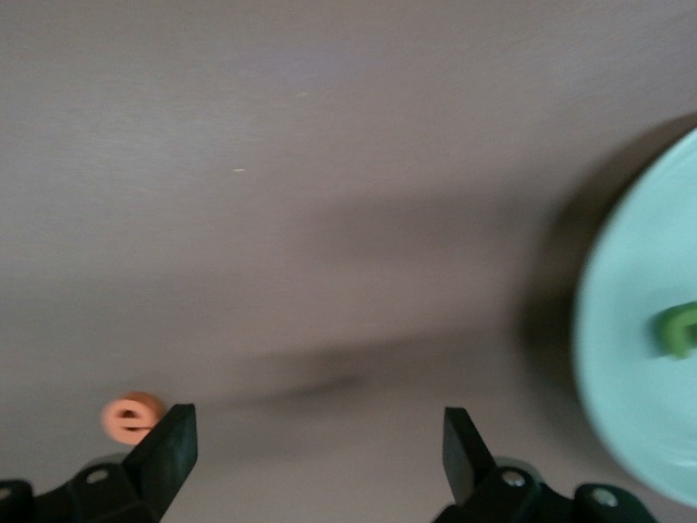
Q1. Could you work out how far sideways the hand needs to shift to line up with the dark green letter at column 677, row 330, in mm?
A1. Right: 163 millimeters

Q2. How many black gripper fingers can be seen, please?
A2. Two

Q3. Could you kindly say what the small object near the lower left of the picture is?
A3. It is an orange piece shaped like the letter e.

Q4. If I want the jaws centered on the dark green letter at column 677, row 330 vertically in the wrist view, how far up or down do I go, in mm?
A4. Up: 25 millimeters

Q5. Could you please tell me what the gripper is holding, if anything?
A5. Nothing, it's empty

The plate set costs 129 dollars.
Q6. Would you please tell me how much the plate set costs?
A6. 129 dollars

